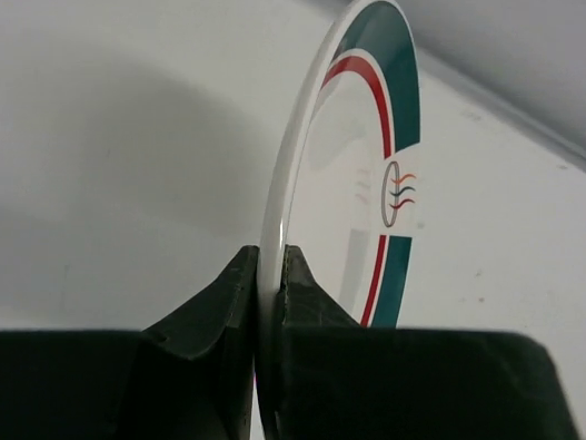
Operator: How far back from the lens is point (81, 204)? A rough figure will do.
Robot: 0.32 metres.
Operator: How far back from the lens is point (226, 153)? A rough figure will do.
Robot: 0.37 metres.
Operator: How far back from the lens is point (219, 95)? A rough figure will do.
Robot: 0.37 metres.
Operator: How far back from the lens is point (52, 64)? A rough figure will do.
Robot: 0.32 metres.
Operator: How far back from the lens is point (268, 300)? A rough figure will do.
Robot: 0.11 metres.
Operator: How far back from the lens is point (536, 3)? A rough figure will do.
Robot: 0.41 metres.
